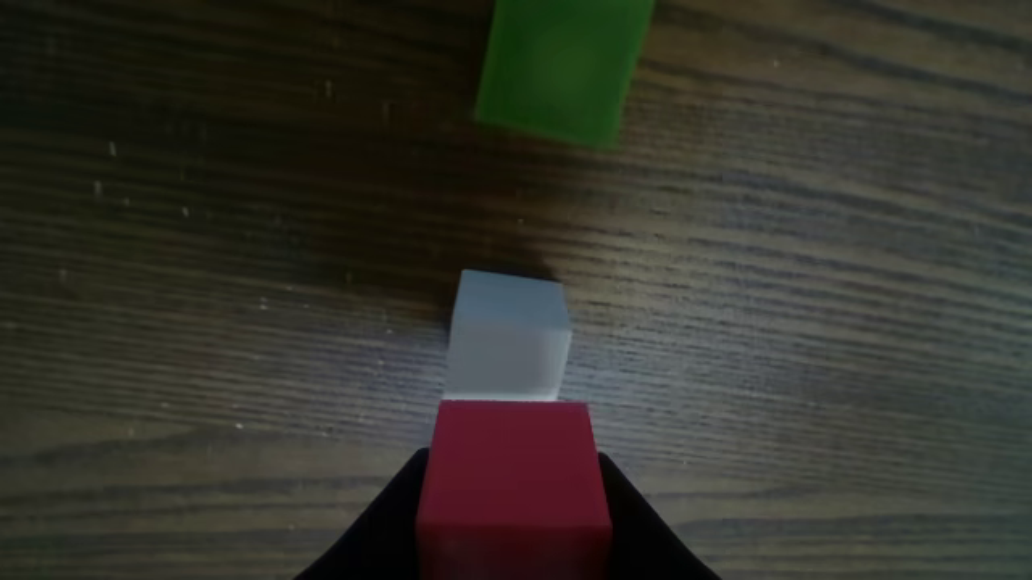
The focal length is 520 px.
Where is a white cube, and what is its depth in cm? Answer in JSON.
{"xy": [510, 316], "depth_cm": 11.4}
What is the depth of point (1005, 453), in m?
0.156
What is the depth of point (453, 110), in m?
0.117
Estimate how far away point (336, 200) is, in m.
0.125
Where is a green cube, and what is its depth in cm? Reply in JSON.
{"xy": [565, 47], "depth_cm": 8.6}
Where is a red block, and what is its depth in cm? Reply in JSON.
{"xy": [513, 524], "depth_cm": 7.2}
